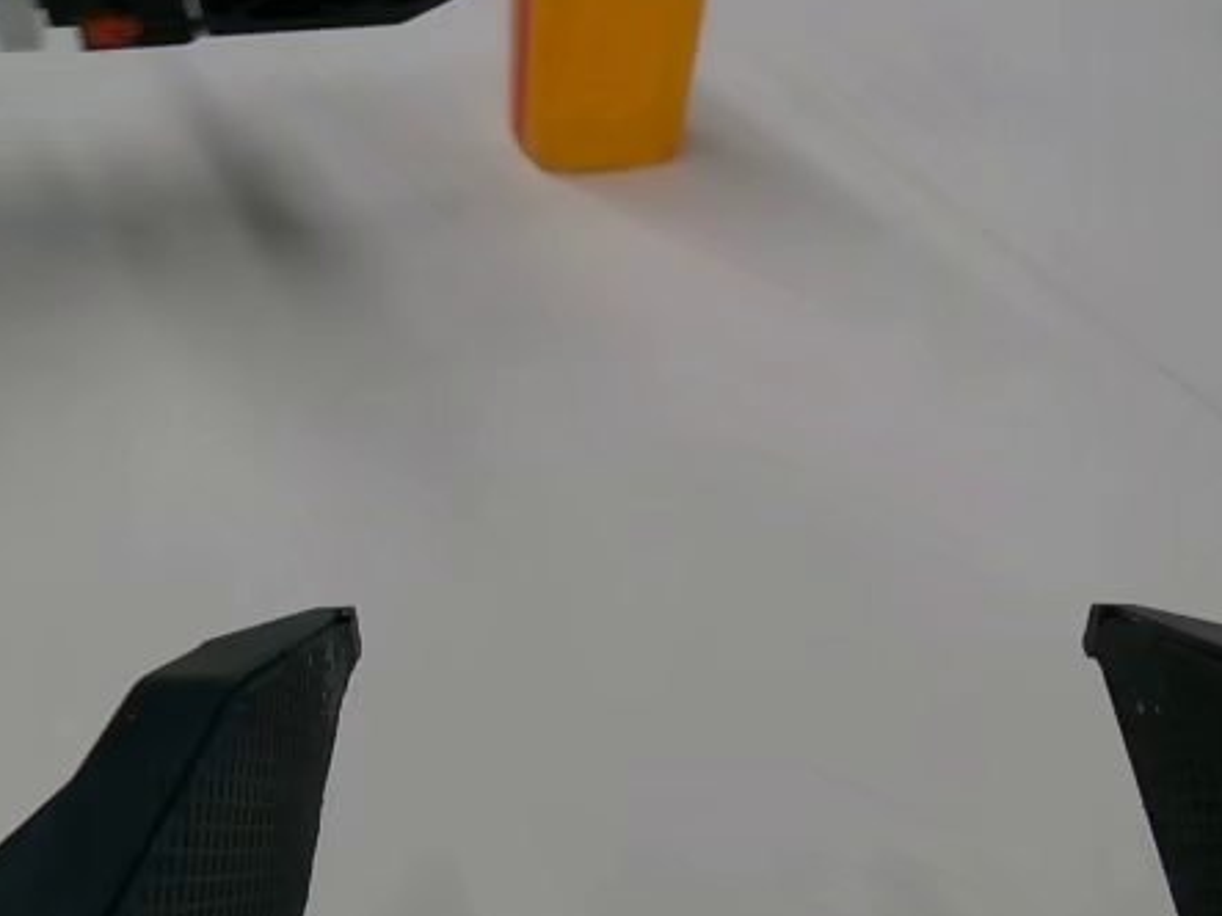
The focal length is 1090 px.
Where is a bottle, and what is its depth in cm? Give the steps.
Location: (608, 12)
Edges: (512, 23), (702, 25)
Span in pixels = √((702 - 512)² + (25 - 23)²) = 190 px
Actual span ≈ 6.1 cm
Depth = focal length · actual span / span in pixels = 1090 · 6.1 / 190 = 35.0 cm
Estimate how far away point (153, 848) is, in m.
0.062
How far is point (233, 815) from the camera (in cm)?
7.2
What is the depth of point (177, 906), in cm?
6.4
